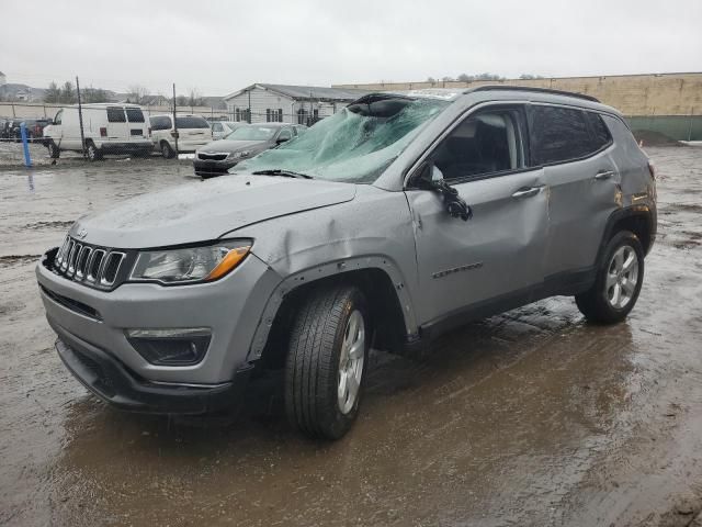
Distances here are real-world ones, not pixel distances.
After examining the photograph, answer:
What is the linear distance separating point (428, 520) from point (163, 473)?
123 centimetres

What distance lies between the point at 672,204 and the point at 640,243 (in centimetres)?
835

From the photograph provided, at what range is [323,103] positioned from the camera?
39781 millimetres

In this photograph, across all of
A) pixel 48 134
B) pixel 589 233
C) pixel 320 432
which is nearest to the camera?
pixel 320 432

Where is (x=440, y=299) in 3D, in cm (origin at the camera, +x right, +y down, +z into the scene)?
(51, 20, 334)

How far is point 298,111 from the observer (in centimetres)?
3769

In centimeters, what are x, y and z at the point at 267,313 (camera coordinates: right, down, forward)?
(-37, 22, 262)

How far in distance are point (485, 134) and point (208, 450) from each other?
98.5 inches

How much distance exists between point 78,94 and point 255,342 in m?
20.1

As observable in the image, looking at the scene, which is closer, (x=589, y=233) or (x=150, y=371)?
(x=150, y=371)

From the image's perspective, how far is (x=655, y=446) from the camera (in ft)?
10.1

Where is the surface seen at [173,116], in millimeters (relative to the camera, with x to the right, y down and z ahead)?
(-6757, -5585, 22531)

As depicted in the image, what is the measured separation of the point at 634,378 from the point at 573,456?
120 centimetres

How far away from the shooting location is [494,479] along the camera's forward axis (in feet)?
9.09

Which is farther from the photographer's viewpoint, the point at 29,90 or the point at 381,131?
the point at 29,90

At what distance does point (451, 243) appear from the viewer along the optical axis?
10.9ft

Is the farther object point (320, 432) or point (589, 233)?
point (589, 233)

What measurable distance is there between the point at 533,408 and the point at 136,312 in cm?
228

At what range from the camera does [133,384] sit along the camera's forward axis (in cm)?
257

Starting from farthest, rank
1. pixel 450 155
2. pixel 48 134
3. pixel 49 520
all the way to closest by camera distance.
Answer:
pixel 48 134 → pixel 450 155 → pixel 49 520

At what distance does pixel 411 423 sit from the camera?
128 inches

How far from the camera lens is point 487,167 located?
374 centimetres

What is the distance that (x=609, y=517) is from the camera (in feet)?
8.25
